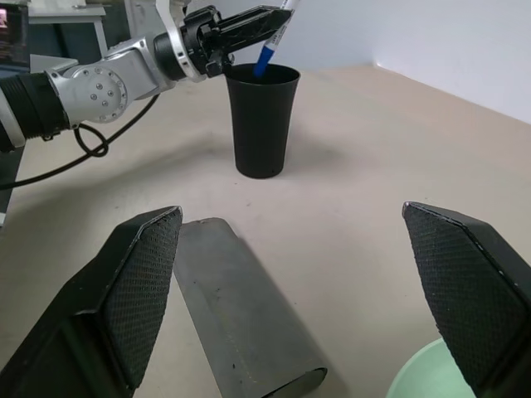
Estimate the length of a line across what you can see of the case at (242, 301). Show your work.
Physical size ≈ 6.0 cm
Edges: (193, 323), (276, 286)
Apparent size = sqrt((276 - 193)^2 + (323 - 286)^2) = 91 px
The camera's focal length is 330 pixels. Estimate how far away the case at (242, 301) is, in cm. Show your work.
Depth = focal length * physical size / apparent size = 330 * 6.0 / 91 = 21.8 cm
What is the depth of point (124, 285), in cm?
6.5
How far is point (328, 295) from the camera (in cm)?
25.0
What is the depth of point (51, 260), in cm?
27.4
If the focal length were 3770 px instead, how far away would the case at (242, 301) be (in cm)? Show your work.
Depth = focal length * physical size / apparent size = 3770 * 6.0 / 91 = 248.6 cm
